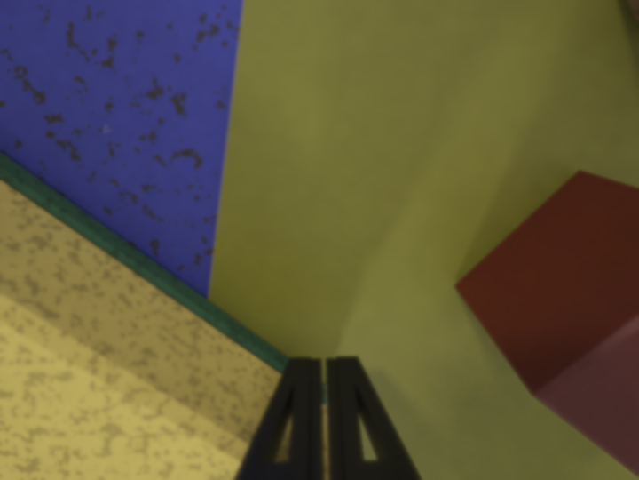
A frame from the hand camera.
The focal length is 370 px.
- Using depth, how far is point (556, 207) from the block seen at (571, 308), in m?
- 0.025 m
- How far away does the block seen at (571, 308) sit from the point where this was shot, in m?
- 0.058 m
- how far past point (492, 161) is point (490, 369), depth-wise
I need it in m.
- 0.020 m
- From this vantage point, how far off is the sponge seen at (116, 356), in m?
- 0.058 m
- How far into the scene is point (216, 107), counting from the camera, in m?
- 0.072 m
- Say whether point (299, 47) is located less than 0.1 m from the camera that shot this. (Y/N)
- Y
